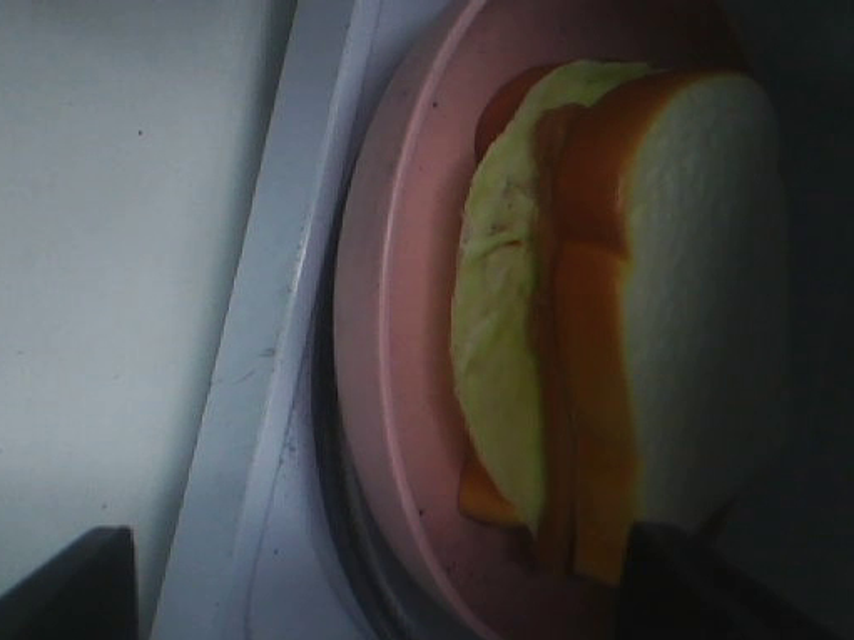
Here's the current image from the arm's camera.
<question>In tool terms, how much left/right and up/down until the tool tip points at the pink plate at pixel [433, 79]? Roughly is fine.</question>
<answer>Right 0.01 metres and up 0.07 metres.</answer>
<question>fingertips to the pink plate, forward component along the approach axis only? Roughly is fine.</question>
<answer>Roughly 0.08 metres.</answer>
